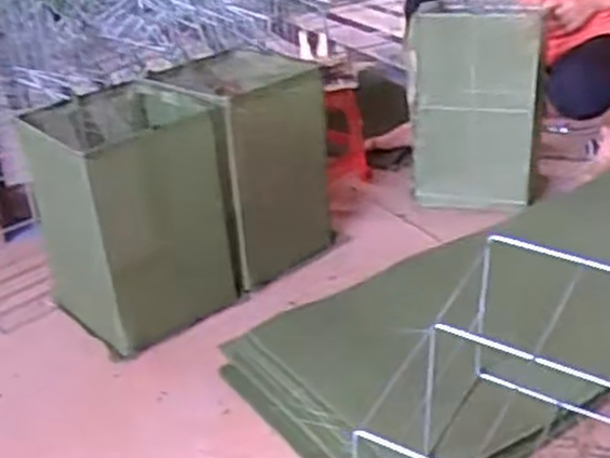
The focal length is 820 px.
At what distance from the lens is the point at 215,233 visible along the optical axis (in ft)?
5.21

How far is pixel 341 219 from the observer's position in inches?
75.31

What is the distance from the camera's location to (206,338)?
5.011 ft

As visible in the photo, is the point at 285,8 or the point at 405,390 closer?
the point at 405,390

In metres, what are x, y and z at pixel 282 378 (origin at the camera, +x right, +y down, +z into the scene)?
(-0.038, 0.248, 1.357)

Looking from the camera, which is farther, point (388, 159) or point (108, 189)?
point (388, 159)

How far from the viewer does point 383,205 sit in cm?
194.8

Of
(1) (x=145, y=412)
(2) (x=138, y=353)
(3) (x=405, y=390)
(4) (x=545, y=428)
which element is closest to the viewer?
(3) (x=405, y=390)

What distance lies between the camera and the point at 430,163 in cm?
183.3

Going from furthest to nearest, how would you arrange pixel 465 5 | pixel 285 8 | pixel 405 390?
pixel 285 8, pixel 465 5, pixel 405 390

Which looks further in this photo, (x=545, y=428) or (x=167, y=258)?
(x=167, y=258)

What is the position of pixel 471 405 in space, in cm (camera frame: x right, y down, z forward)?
(26.3, 28.0, 129.5)

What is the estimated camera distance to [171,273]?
1.57m

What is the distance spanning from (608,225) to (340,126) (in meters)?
0.71

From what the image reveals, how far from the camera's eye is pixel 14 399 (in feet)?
4.81

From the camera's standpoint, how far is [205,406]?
4.473ft

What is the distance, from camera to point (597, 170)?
1.90 m

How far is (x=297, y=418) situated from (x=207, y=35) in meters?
1.61

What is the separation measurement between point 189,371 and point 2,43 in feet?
5.49

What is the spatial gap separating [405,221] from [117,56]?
1.25 meters

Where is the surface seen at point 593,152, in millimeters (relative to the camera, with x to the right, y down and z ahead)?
(733, -194, 2079)

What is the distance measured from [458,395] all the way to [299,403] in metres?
0.25

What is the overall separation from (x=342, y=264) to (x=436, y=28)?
548 mm
